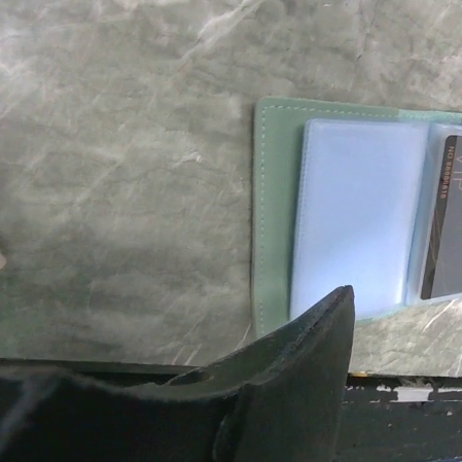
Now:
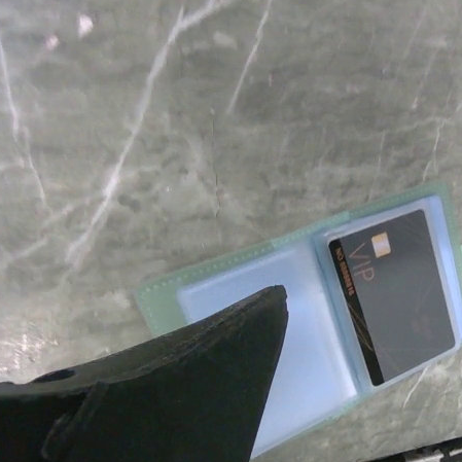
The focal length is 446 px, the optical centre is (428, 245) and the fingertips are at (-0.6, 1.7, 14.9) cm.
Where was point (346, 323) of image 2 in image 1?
[422, 226]
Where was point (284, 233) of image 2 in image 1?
[406, 108]
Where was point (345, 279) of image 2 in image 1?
[444, 180]
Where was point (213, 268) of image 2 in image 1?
[340, 112]
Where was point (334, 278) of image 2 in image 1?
[434, 175]
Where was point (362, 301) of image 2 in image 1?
[447, 209]
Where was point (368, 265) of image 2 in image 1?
out of view
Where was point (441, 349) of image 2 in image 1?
out of view
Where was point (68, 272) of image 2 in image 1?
[196, 48]
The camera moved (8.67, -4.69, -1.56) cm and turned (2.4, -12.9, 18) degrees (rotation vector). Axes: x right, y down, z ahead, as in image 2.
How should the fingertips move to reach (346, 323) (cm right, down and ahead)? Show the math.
Match in image 1: (422, 226)
Lens distortion: small
With the camera's turn undone = (422, 226) rotated by (-2.4, 12.9, -18) degrees = (519, 231)
Disparity in x = 519 - 346 = 173 px
Pixels from centre = 519 - 428 = 91 px
Depth = (focal length * move right - pixels from centre * move ahead) / disparity = (446 * 8.67 - 91 * (-1.56)) / 173 = (3866.82 - (-141.96)) / 173 = 4008.78 / 173 = 23.2 cm
Right of the camera = (x - centre x) * depth / focal length = (346 - 428) * 23.2 / 446 = -4.3 cm
Down from the camera = (y - centre y) * depth / focal length = (323 - 245) * 23.2 / 446 = 4.1 cm
Offset = (right, down, depth) - fingertips = (-4.3, 4.1, 23.2) - (-0.6, 1.7, 14.9) = (-3.7, 2.4, 8.3) cm
Between the fingers? no
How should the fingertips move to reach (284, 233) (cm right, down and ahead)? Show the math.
Match in image 1: (406, 108)
Lens distortion: small
With the camera's turn undone = (406, 108) rotated by (-2.4, 12.9, -18) degrees = (467, 125)
Disparity in x = 467 - 284 = 183 px
Pixels from centre = 467 - 428 = 39 px
Depth = (focal length * move right - pixels from centre * move ahead) / disparity = (446 * 8.67 - 39 * (-1.56)) / 183 = (3866.82 - (-60.84)) / 183 = 3927.66 / 183 = 21.5 cm
Right of the camera = (x - centre x) * depth / focal length = (284 - 428) * 21.5 / 446 = -6.9 cm
Down from the camera = (y - centre y) * depth / focal length = (233 - 245) * 21.5 / 446 = -0.6 cm
Offset = (right, down, depth) - fingertips = (-6.9, -0.6, 21.5) - (-0.6, 1.7, 14.9) = (-6.3, -2.3, 6.6) cm
Between the fingers? no
